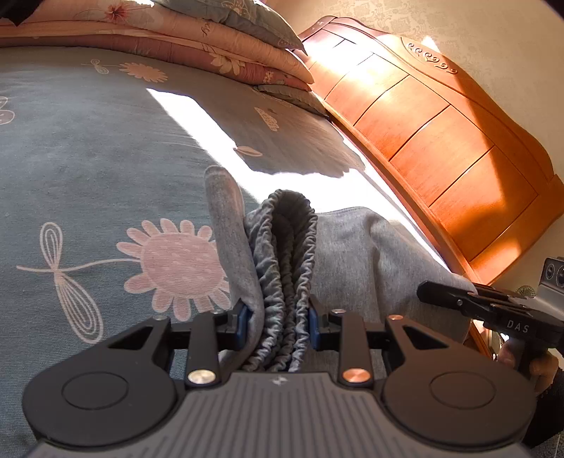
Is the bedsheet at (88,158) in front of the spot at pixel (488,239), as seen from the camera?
yep

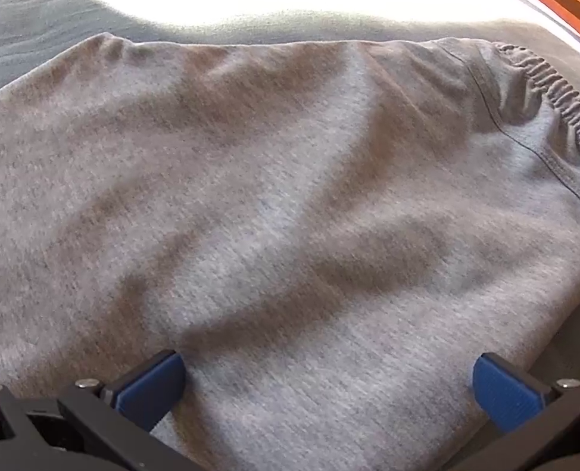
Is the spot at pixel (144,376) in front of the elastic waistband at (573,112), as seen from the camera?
yep

